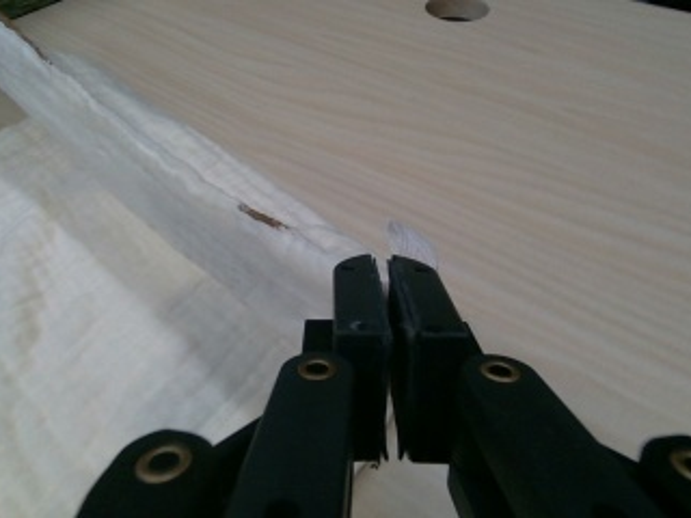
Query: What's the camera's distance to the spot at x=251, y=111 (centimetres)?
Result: 28
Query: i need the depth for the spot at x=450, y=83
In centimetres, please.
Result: 29
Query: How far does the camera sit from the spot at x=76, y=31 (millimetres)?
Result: 347
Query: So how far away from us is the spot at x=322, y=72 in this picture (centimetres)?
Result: 30
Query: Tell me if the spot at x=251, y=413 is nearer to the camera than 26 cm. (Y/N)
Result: Y.
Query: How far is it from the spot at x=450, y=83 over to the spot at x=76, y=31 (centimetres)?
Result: 28
